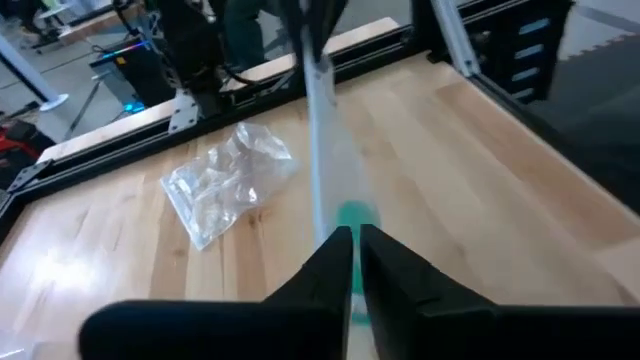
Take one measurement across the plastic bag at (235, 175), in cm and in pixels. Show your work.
Physical size ≈ 16.5 cm
Edge pixels: (179, 215), (282, 142)
Size in pixels = √((282 - 179)² + (215 - 142)²) = 126 px
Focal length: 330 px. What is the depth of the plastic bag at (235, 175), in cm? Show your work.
Depth = focal length × physical size / size in pixels = 330 × 16.5 / 126 = 43.2 cm
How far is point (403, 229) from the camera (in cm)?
31.5
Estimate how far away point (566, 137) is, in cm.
33.2
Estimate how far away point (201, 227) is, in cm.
39.1
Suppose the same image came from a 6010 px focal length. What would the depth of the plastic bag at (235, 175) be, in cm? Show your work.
Depth = focal length × physical size / size in pixels = 6010 × 16.5 / 126 = 787.0 cm
